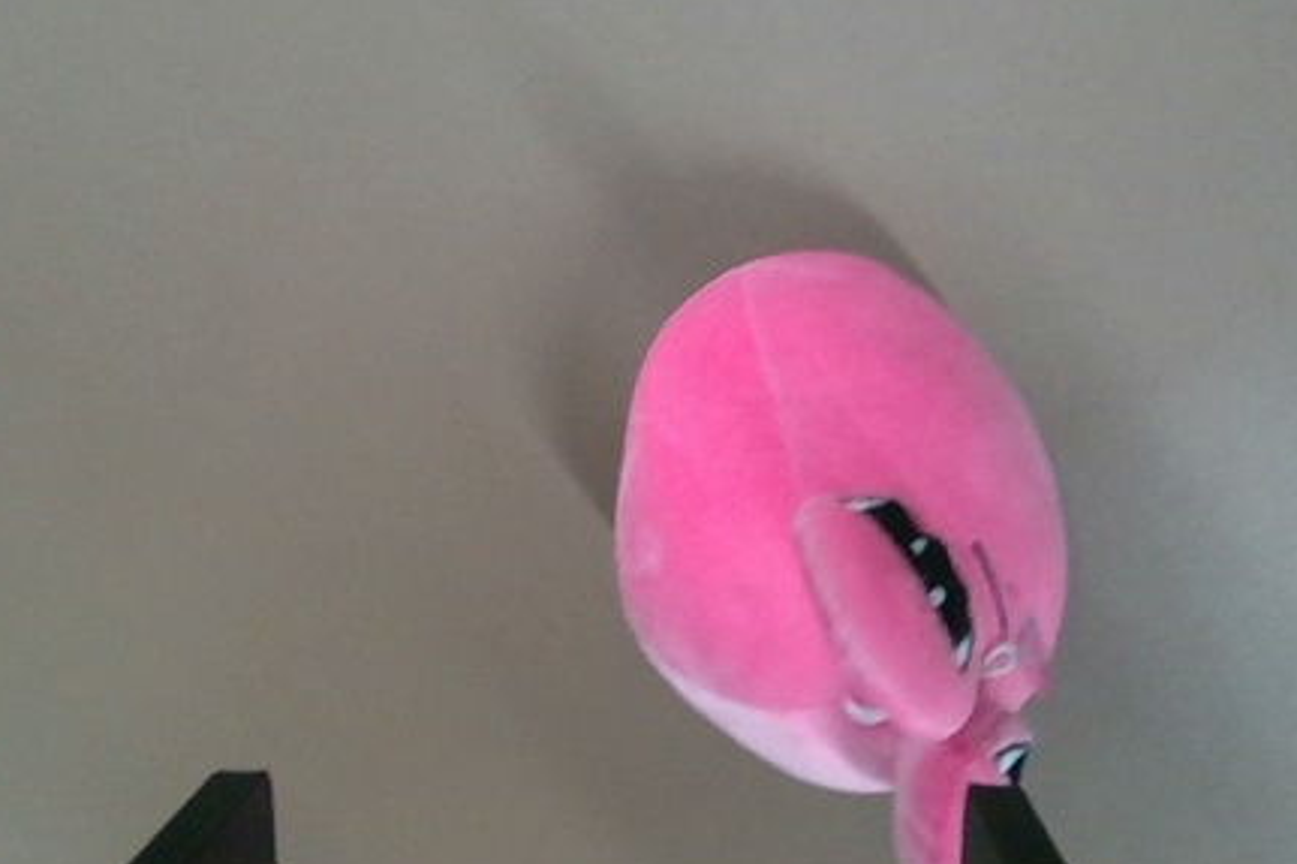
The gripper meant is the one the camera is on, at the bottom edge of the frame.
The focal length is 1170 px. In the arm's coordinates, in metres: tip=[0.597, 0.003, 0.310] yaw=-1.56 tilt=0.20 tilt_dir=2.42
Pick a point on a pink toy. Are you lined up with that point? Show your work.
Pink toy: at (841, 522)
Going straight down, the gripper lands at: (740, 481)
Error right in the picture ≈ 0.029 m
Error up in the picture ≈ 0.005 m (measured in the arm's xy plane; from this camera angle, the point appears below the landing spot)
Picture right, in the arm's axes = (cos(yaw), sin(yaw)) = (cos(-1.56), sin(-1.56)) = (0.011, -1.000)
Picture up, in the arm's axes = (-sin(yaw), cos(yaw)) = (1.000, 0.011)
Move = error right * picture right + error up * picture up = 0.029 * (0.011, -1.000) + 0.005 * (1.000, 0.011) = (0.005, -0.029) m
Target = tip + move = (0.597, 0.003) + (0.005, -0.029) = (0.602, -0.026) m
Length of the move = sqrt(0.005^2 + (-0.029)^2) = 0.029 m
Lined up (within 0.02 m)? 0.029 >= 0.02, so no
